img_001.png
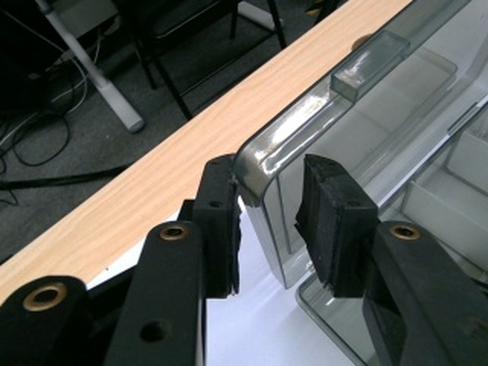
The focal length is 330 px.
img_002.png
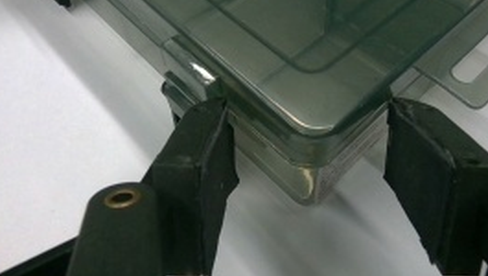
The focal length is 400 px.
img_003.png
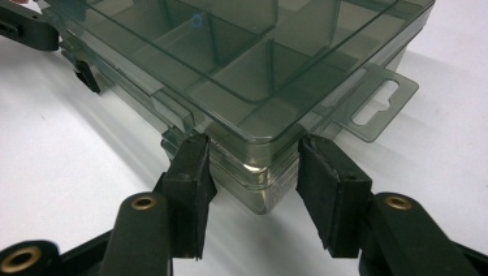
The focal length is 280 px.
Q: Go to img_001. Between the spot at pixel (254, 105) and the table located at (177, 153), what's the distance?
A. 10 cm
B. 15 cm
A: A.
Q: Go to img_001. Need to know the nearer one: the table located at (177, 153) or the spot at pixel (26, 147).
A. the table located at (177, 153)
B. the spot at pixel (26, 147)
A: A.
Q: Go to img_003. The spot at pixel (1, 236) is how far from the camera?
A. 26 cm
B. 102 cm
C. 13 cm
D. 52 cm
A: C.
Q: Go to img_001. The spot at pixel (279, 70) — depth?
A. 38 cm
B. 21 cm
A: A.
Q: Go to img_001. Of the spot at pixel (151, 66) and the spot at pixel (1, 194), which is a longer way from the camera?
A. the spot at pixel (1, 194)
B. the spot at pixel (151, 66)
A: B.
